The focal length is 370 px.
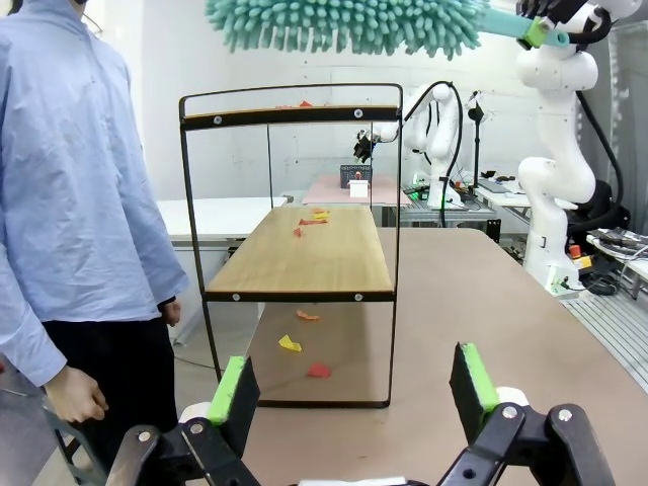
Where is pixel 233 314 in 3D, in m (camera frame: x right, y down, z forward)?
(-0.641, 0.463, 2.507)

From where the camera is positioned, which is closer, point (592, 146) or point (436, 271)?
point (436, 271)

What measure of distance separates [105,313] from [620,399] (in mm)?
771

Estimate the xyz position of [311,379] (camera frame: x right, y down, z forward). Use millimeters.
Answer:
(-18, 177, 476)

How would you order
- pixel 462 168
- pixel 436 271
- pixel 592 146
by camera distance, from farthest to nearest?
pixel 592 146, pixel 462 168, pixel 436 271

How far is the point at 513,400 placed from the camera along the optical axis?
9.8 cm

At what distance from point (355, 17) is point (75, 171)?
1.405ft

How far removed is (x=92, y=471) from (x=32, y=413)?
0.645 m

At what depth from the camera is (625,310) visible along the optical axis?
0.833 meters

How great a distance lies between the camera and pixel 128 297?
0.520 metres

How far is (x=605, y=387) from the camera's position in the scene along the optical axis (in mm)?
395

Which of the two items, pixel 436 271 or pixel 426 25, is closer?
pixel 426 25

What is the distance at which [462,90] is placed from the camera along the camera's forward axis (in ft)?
10.903

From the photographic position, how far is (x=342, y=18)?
282 mm

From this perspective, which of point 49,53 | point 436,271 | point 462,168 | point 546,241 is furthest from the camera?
point 462,168

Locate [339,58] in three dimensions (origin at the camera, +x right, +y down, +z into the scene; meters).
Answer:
(0.150, -1.863, 3.261)

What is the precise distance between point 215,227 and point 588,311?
1238 millimetres

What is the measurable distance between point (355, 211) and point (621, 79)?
371.5 centimetres

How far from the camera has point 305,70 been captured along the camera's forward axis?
329.8cm

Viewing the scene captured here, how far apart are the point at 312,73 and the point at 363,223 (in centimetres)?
317.9

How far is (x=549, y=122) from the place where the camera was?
791mm

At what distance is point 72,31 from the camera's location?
0.413m

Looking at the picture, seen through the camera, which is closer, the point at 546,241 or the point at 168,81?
the point at 546,241
